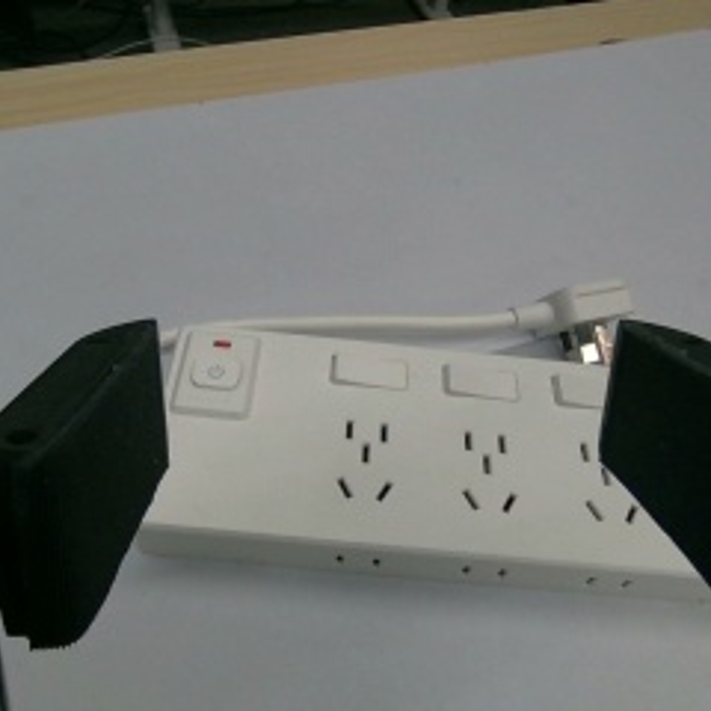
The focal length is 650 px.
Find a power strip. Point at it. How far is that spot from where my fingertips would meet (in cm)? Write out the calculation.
Where the fingertips would meet: pixel (401, 367), depth ≈ 11.2 cm
Power strip: pixel (389, 460), depth ≈ 23.0 cm
Forward = object depth - fingertip depth = 23.0 - 11.2 = 11.8 cm
Right of the fingertips ≈ 0.6 cm
Down from the fingertips ≈ 3.5 cm
Total distance = √(forward² + right² + down²) = √(11.8² + 0.6² + 3.5²) = 12.3 cm
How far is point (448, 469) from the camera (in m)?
0.230
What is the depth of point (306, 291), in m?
0.307
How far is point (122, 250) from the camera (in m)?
0.313
